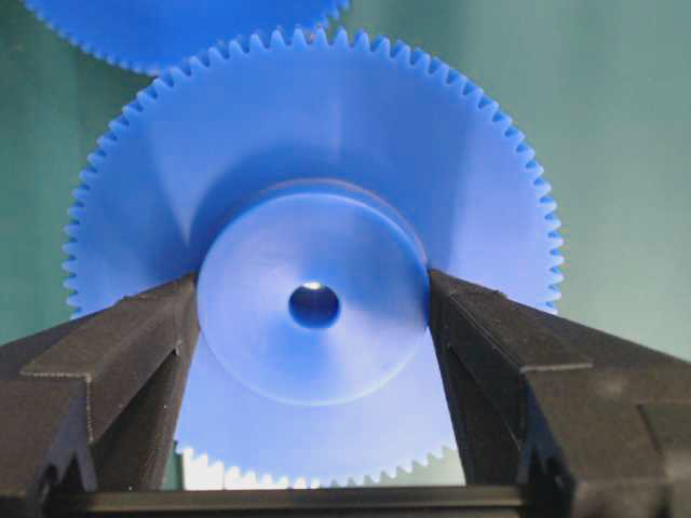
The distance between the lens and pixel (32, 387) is 10 centimeters.
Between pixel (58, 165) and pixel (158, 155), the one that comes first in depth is pixel (158, 155).
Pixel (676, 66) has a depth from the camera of 29 centimeters.
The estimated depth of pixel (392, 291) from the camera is 16 centimeters.
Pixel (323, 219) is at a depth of 15 centimeters.
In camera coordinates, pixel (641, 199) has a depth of 31 centimeters.
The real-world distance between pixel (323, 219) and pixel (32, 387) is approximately 7 centimeters.
